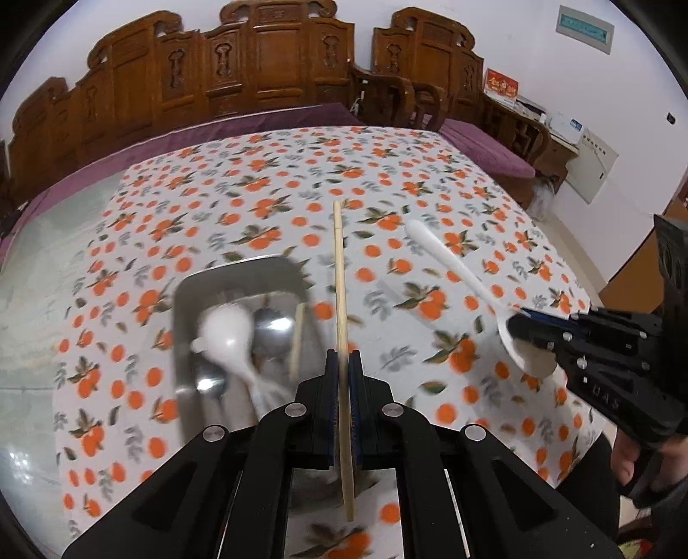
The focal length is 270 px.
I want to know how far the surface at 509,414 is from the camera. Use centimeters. The camera is 21.6cm from the surface at 509,414.
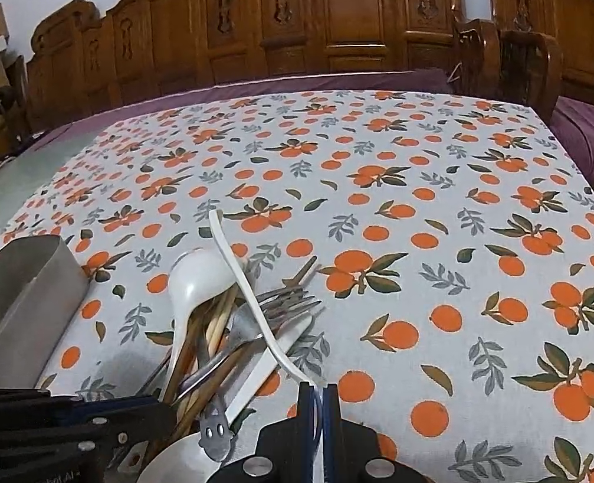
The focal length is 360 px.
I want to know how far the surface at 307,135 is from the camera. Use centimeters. The camera is 46.1cm from the surface at 307,135.
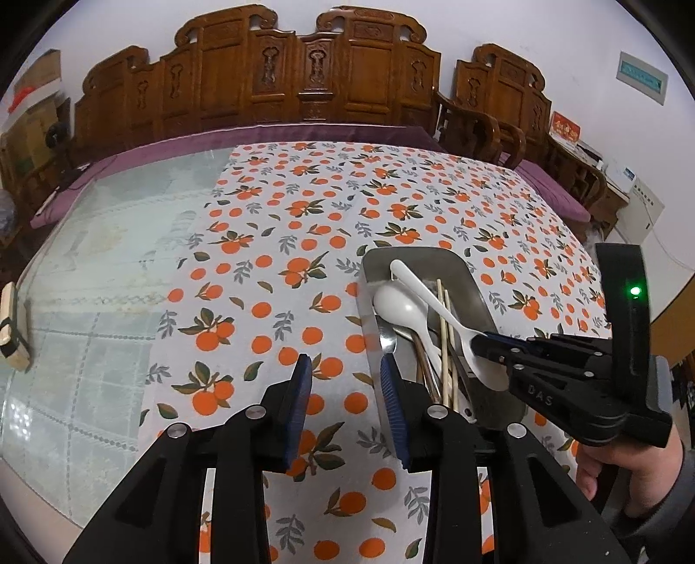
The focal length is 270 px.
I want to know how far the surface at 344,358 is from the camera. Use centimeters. The camera is 25.8cm from the surface at 344,358.
